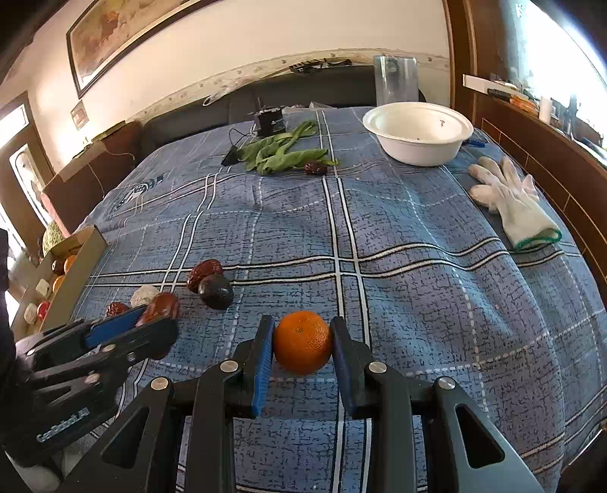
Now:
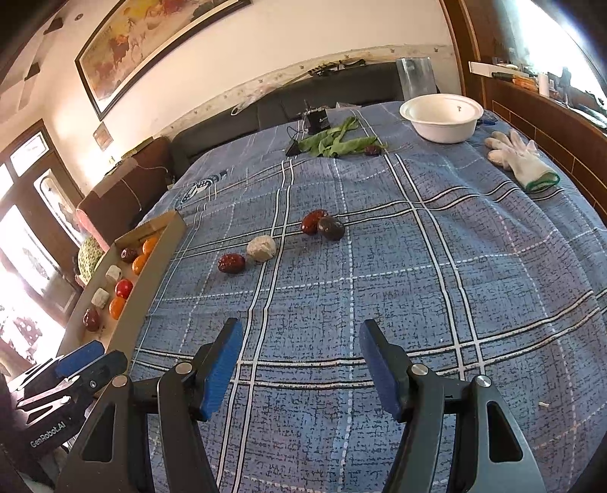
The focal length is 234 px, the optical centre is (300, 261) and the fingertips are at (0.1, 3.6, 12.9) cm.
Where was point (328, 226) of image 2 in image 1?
[208, 292]
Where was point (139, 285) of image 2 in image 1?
[51, 312]
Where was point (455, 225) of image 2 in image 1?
[394, 310]
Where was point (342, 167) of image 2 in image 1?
[266, 191]
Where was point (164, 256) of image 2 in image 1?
[77, 281]
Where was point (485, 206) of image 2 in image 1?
[450, 283]
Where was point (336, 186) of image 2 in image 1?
[249, 219]
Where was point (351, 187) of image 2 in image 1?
[266, 224]
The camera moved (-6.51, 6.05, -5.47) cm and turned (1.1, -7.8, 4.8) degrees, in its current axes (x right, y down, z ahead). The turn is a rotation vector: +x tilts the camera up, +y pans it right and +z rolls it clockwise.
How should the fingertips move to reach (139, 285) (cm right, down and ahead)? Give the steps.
In image 1: (51, 312)
Lens distortion: too large to triangulate
Estimated depth ~ 22.9 cm
Right of the camera ~ -19.1 cm
Down from the camera ~ 2.9 cm
Offset = (right, down, depth) - fingertips = (-19.1, 2.9, 22.9) - (0.1, 3.6, 12.9) = (-19.2, -0.7, 10.0) cm
Between the fingers? no
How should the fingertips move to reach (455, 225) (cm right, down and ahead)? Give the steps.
In image 1: (394, 310)
Lens distortion: too large to triangulate
Estimated depth ~ 17.9 cm
Right of the camera ~ 14.3 cm
Down from the camera ~ -3.3 cm
Offset = (right, down, depth) - fingertips = (14.3, -3.3, 17.9) - (0.1, 3.6, 12.9) = (14.2, -6.9, 5.0) cm
Between the fingers? no
